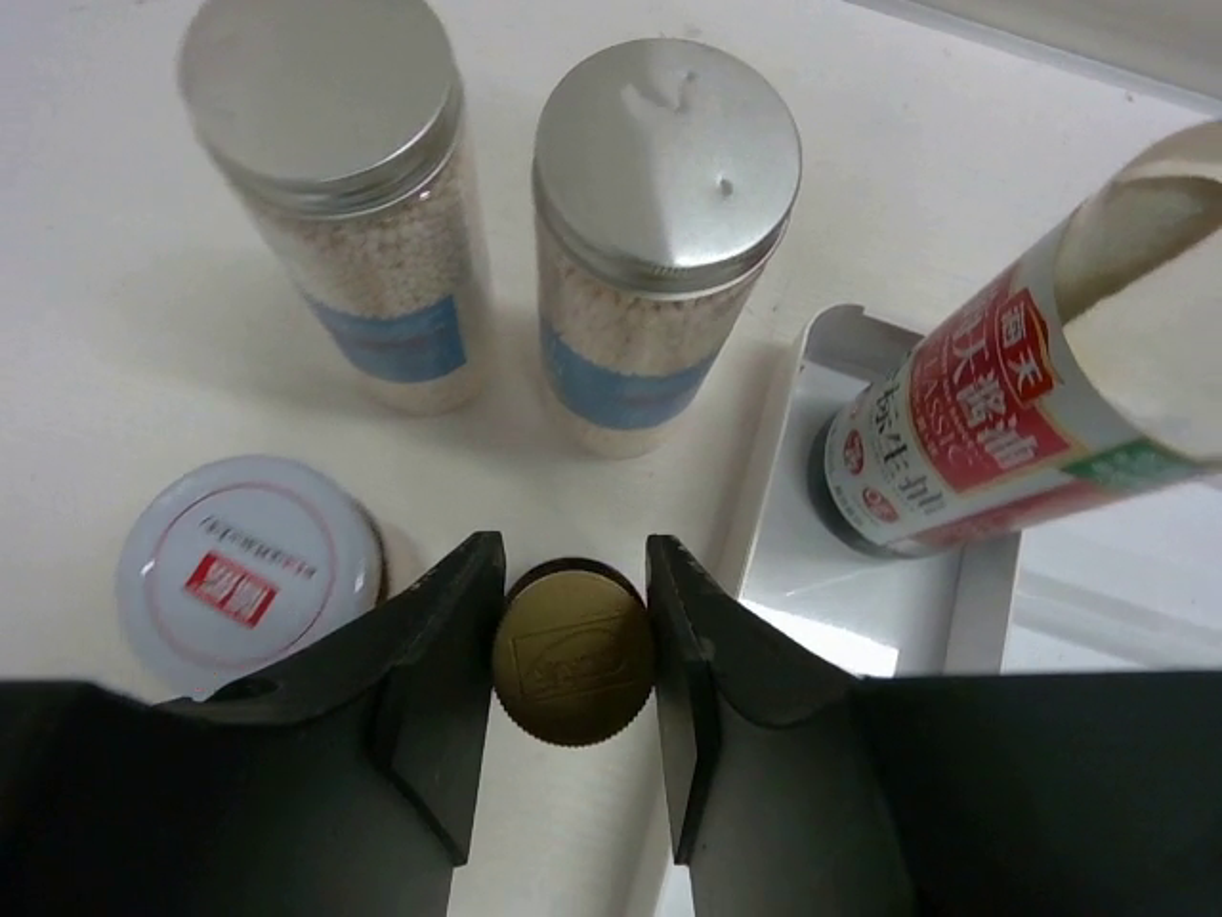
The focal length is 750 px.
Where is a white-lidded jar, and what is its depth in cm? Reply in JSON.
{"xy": [325, 104], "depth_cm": 15.3}
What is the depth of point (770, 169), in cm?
15.6
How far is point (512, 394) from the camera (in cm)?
29.6
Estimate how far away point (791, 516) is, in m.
0.287
